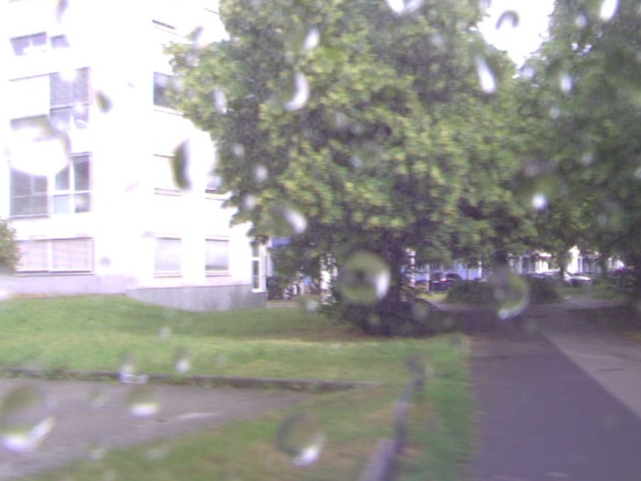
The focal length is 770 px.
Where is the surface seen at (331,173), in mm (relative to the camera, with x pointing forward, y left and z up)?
(15024, -237, 1249)

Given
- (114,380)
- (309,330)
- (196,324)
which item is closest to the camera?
(114,380)

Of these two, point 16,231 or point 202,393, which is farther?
point 16,231

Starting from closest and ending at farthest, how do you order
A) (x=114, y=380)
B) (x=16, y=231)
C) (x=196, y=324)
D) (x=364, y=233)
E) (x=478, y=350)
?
(x=114, y=380) < (x=478, y=350) < (x=364, y=233) < (x=196, y=324) < (x=16, y=231)

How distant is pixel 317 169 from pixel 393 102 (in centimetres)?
222

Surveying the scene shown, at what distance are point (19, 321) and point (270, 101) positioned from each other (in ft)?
27.4

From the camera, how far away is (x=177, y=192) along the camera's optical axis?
104ft

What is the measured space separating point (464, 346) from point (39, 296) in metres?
16.6

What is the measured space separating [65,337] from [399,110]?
877 cm

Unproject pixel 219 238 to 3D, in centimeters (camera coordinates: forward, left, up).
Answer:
(3316, 412, 7)

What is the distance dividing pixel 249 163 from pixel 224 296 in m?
17.0

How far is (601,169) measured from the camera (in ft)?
48.7

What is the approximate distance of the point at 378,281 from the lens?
48.7ft

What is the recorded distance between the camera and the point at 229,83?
1589 centimetres

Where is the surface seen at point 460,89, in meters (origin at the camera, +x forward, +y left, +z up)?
(16.93, -3.13, 3.22)

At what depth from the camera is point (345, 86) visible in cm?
1452

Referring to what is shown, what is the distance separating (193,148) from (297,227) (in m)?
18.1

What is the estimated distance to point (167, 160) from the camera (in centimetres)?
3118

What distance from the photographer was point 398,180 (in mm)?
14744

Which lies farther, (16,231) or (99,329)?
(16,231)

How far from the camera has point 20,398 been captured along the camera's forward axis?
953 centimetres

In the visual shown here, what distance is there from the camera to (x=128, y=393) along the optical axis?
9555mm

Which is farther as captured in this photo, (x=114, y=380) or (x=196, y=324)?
(x=196, y=324)
